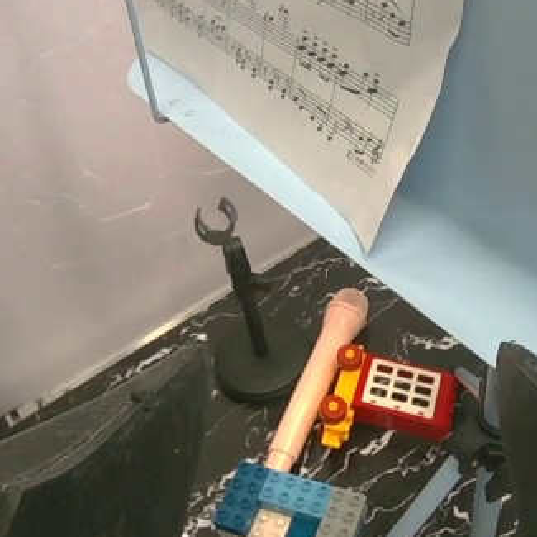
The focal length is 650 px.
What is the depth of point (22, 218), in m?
0.661
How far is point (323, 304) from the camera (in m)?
0.806
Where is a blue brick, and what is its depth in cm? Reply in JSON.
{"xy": [237, 509], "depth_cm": 59.4}
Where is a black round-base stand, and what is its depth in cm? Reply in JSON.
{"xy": [248, 377], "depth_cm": 71.9}
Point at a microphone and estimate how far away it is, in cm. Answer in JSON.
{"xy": [347, 311], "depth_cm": 74.1}
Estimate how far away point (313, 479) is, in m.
0.648
